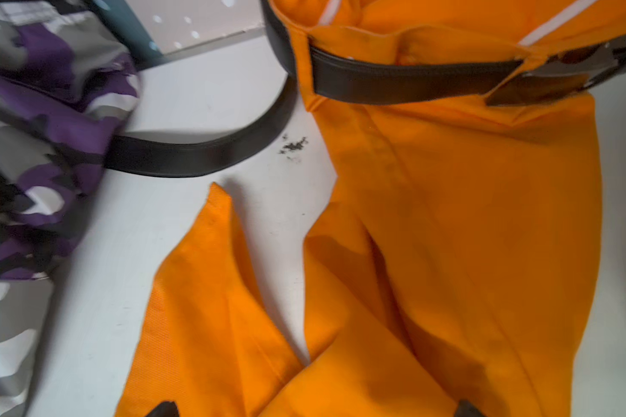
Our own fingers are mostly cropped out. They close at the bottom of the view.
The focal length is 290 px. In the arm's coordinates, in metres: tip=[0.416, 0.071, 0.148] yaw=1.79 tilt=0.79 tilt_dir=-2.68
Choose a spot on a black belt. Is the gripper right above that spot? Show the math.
Black belt: pixel (352, 81)
Where the gripper would land: (345, 389)
Error right in the image ≈ 0.013 m
Error up in the image ≈ 0.172 m
Image right, in the arm's axes = (cos(yaw), sin(yaw)) = (cos(1.79), sin(1.79)) = (-0.217, 0.976)
Image up, in the arm's axes = (-sin(yaw), cos(yaw)) = (-0.976, -0.217)
Move = error right · image right + error up · image up = 0.013 · (-0.217, 0.976) + 0.172 · (-0.976, -0.217) = (-0.171, -0.025) m
New position = tip + move = (0.416, 0.071) + (-0.171, -0.025) = (0.245, 0.046) m
Length of the move = √((-0.171)² + (-0.025)²) = 0.173 m
Lined up (within 0.02 m)? 0.173 ≥ 0.02, so no
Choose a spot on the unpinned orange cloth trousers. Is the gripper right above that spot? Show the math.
Unpinned orange cloth trousers: pixel (451, 248)
Where the gripper would land: (345, 389)
Error right in the image ≈ 0.067 m
Error up in the image ≈ 0.075 m
Image right, in the arm's axes = (cos(yaw), sin(yaw)) = (cos(1.79), sin(1.79)) = (-0.217, 0.976)
Image up, in the arm's axes = (-sin(yaw), cos(yaw)) = (-0.976, -0.217)
Move = error right · image right + error up · image up = 0.067 · (-0.217, 0.976) + 0.075 · (-0.976, -0.217) = (-0.088, 0.049) m
New position = tip + move = (0.416, 0.071) + (-0.088, 0.049) = (0.328, 0.120) m
Length of the move = √((-0.088)² + 0.049²) = 0.101 m
Lined up (within 0.02 m)? 0.101 ≥ 0.02, so no
